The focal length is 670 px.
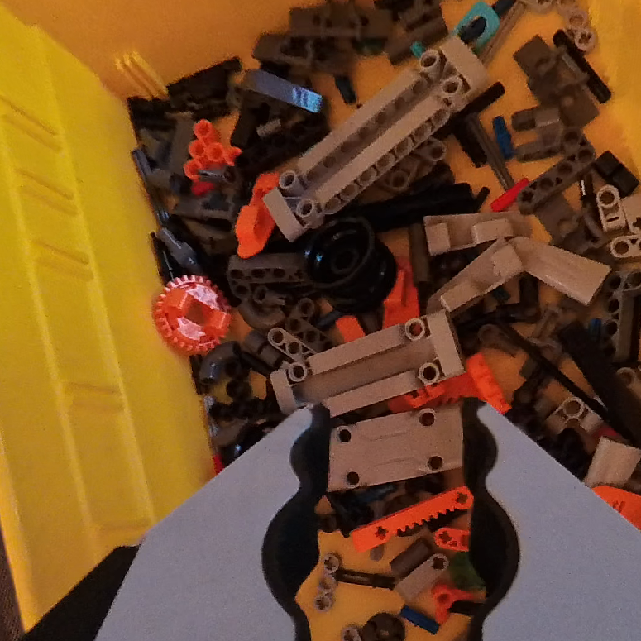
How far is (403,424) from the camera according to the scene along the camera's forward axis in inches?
9.36

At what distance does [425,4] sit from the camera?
280 millimetres

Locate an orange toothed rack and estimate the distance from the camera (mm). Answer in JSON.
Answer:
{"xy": [407, 517], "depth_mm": 231}

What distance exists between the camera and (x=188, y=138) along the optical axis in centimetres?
30.0

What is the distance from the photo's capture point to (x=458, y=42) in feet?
0.82
